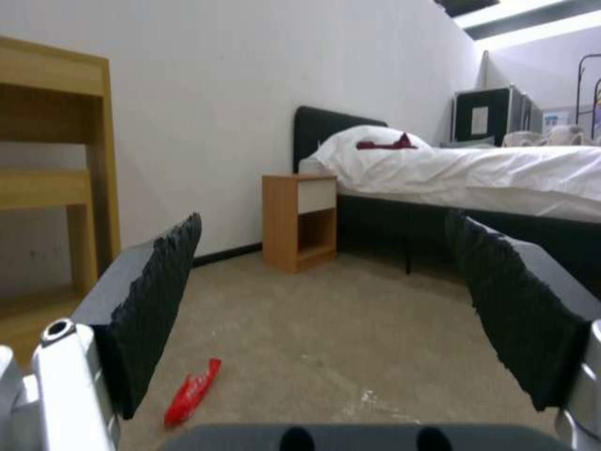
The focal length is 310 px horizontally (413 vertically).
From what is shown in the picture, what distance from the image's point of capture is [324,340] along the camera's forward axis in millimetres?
1142

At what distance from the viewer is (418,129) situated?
3835mm

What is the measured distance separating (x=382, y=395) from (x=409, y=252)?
105.6 centimetres

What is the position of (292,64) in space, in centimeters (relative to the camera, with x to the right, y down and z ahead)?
(-7.4, -91.0, 228.8)

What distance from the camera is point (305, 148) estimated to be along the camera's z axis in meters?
2.41

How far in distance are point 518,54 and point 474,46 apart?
0.77m

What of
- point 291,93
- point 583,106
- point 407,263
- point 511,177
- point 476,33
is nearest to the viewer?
point 511,177

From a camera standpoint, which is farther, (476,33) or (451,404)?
(476,33)

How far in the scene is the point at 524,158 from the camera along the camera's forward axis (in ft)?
4.44

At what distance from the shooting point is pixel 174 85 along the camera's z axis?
5.592 ft

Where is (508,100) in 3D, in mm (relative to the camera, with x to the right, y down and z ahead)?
(2743, -1257, 4040)

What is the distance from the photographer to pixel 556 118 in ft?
15.12

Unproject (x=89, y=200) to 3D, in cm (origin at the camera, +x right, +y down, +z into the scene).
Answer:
(-74.8, -6.8, 105.6)

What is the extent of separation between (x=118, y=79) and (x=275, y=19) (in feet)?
3.63

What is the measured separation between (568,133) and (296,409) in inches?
64.27

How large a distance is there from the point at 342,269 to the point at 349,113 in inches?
53.69

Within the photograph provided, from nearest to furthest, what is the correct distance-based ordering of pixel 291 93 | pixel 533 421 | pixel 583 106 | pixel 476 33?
pixel 533 421 → pixel 291 93 → pixel 583 106 → pixel 476 33

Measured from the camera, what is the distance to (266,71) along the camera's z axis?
2130 millimetres

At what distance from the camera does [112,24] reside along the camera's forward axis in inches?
57.78

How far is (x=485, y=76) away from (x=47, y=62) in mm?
6160

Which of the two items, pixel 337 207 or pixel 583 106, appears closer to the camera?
pixel 337 207

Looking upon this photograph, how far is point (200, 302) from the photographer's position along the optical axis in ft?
4.70

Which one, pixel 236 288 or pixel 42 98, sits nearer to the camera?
pixel 42 98
